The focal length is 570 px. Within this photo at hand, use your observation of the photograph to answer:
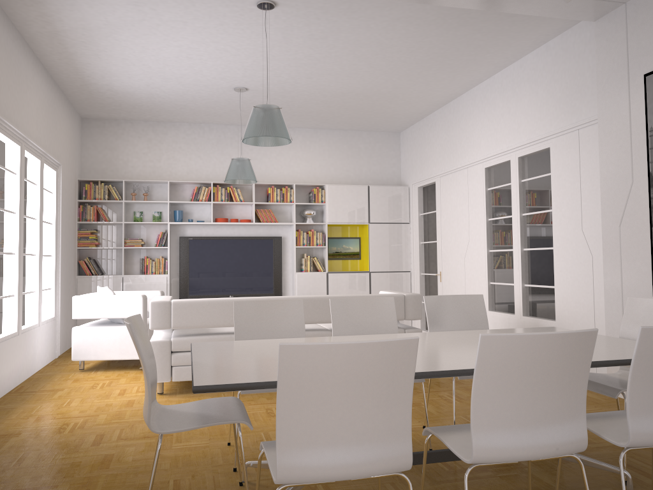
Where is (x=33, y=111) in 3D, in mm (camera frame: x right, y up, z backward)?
(-3179, 1321, -6135)

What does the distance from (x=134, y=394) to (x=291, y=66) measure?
158 inches

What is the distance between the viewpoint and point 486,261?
7.29 m

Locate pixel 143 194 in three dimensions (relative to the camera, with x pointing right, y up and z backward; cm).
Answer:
(-287, 60, -889)

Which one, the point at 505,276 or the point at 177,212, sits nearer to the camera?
the point at 505,276

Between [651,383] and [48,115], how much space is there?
680 centimetres

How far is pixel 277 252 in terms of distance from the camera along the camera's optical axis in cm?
941

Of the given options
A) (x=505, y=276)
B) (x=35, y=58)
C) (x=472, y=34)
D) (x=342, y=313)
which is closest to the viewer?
(x=342, y=313)

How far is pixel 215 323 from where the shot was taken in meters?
5.18

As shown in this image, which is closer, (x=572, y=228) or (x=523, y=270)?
(x=572, y=228)

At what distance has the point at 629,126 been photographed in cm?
472

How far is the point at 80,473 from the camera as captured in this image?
3211mm

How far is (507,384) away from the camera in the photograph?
6.58ft

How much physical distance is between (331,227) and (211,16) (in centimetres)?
497

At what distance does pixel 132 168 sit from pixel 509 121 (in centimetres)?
582

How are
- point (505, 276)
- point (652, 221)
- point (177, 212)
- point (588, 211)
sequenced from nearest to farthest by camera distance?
point (652, 221), point (588, 211), point (505, 276), point (177, 212)

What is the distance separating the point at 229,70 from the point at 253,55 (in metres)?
0.59

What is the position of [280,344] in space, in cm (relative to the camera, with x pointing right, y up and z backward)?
(-14, -35, -178)

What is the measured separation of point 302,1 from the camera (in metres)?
5.04

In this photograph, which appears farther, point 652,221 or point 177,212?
point 177,212

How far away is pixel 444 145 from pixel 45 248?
563 centimetres

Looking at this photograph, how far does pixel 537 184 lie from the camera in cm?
629

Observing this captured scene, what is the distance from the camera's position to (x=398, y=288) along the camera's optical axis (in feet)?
31.7
